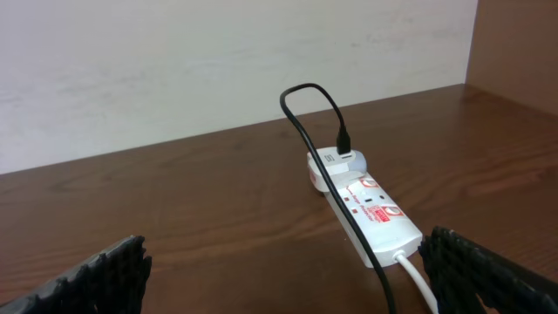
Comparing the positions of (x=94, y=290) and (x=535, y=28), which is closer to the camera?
(x=94, y=290)

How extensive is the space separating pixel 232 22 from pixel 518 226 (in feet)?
1.71

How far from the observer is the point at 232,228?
0.35 meters

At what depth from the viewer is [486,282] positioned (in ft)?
0.22

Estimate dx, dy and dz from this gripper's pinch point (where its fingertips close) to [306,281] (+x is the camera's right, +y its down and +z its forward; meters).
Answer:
(0.029, 0.087, 0.180)

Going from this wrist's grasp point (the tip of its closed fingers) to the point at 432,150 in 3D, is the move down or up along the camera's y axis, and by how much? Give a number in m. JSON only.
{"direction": "up", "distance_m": 0.043}

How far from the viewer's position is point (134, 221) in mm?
387

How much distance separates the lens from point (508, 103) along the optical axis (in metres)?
0.56

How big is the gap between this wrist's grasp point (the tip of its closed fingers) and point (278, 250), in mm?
228

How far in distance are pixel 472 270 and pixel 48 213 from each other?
1.776 ft

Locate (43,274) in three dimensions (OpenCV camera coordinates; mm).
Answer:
(-270, 138, 325)

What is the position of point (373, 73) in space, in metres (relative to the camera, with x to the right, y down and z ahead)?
(0.215, -0.181, 0.623)

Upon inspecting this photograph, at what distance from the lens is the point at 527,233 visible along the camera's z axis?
291 mm

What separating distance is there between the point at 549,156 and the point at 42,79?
835mm

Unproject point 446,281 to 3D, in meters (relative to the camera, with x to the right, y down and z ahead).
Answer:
(0.047, 0.035, 0.078)

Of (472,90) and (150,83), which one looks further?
(472,90)

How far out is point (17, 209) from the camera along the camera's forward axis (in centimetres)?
45.2

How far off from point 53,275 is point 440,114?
26.05 inches

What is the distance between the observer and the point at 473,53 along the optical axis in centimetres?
63.3

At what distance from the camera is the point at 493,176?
37.6 centimetres

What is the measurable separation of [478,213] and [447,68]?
45.5 centimetres

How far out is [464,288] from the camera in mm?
72

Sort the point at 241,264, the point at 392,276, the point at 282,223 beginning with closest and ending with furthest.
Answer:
the point at 392,276, the point at 241,264, the point at 282,223

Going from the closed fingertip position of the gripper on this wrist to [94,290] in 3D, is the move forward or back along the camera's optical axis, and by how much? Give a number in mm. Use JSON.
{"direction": "back", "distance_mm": 22}

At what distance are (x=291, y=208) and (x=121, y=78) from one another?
0.41 meters

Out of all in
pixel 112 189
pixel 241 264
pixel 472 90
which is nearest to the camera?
pixel 241 264
